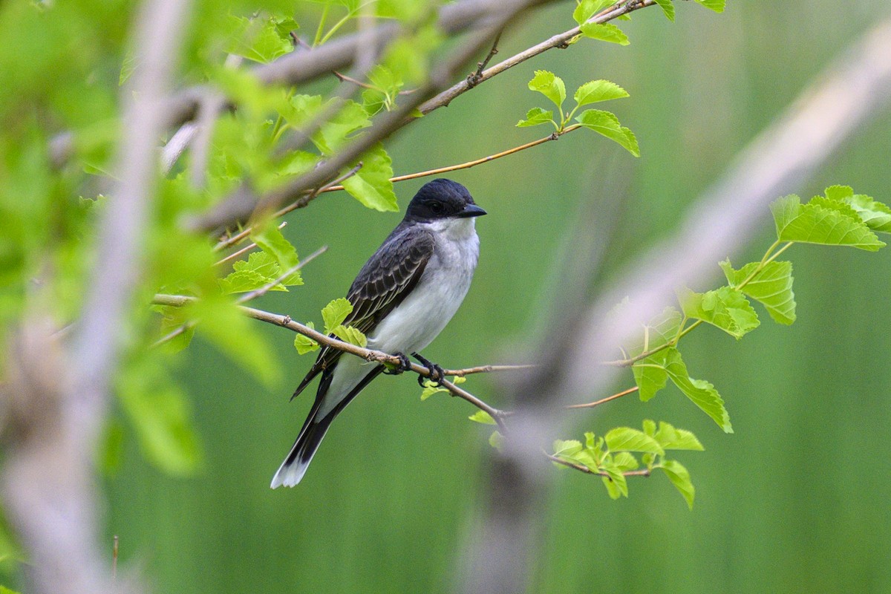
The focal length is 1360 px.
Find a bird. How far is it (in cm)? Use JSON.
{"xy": [396, 307], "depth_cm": 75.6}
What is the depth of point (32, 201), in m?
0.342
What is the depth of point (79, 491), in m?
0.316
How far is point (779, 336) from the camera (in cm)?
82.8
